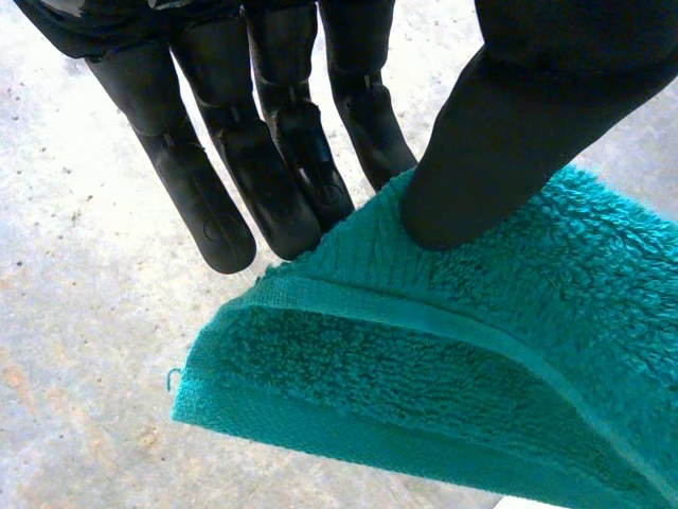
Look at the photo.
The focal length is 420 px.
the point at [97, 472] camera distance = 56.8 centimeters.
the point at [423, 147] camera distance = 86.6 centimeters.
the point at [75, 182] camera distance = 69.3 centimeters.
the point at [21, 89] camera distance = 72.7 centimeters.
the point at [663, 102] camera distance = 106.9 centimeters.
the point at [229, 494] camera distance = 59.1 centimeters.
